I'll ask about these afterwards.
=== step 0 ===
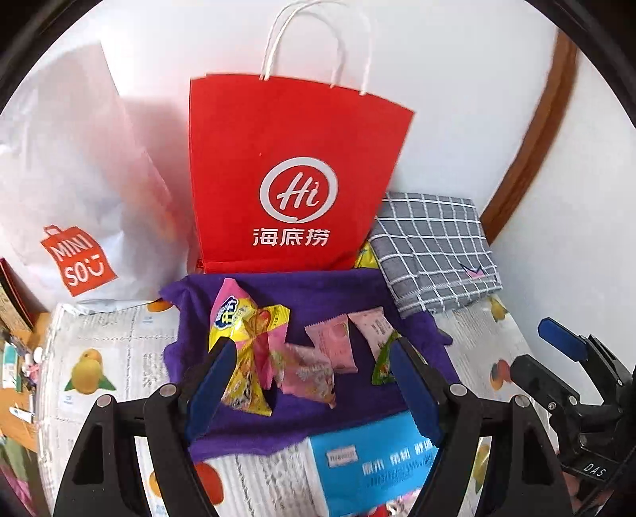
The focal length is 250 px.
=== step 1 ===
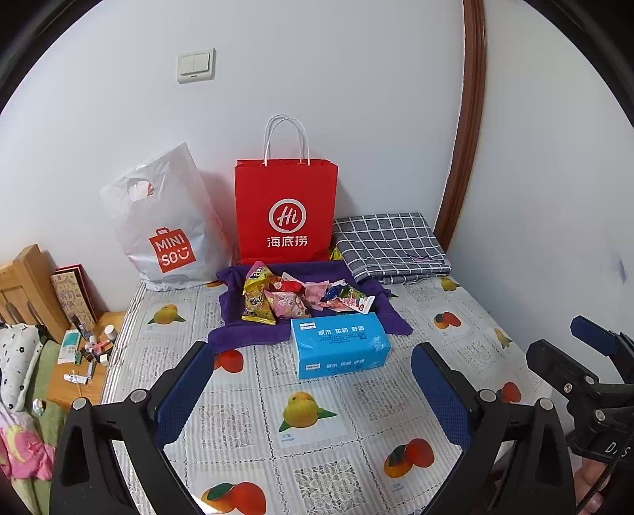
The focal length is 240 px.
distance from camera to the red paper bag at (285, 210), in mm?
Approximately 529 mm.
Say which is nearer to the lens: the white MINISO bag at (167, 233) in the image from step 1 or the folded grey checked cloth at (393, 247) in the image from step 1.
The white MINISO bag is nearer the lens.
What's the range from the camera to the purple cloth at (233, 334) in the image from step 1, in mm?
405 mm or so.
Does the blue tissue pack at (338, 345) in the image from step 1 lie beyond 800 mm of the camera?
Nope.
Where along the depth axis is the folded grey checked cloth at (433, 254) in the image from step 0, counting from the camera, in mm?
Maybe 400 mm.
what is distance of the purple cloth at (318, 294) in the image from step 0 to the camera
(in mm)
I'd say 349 mm.
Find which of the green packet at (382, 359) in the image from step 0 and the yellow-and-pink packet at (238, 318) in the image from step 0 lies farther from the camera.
Farther: the green packet
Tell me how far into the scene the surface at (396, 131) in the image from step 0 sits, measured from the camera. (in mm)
About 222 mm.
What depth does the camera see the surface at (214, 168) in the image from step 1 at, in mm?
Estimated at 524 mm.
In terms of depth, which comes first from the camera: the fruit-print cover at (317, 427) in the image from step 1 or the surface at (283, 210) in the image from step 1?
Looks like the fruit-print cover at (317, 427) in the image from step 1.
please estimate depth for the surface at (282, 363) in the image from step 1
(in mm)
I'd estimate 400 mm.
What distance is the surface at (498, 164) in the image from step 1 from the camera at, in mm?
It's about 530 mm away.
